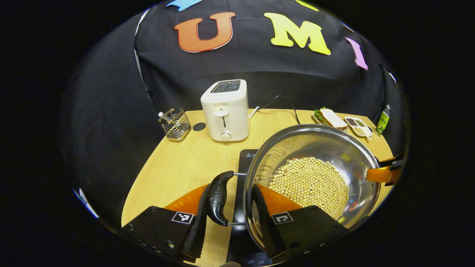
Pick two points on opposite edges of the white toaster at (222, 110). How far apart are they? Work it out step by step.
Real size ≈ 11.2 cm
Opposite edges: (203, 112), (248, 109)
Apparent size = √((248 − 203)² + (112 − 109)²) = 45 px
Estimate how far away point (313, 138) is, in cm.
19.9
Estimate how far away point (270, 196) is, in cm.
10.1
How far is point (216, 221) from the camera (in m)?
0.08
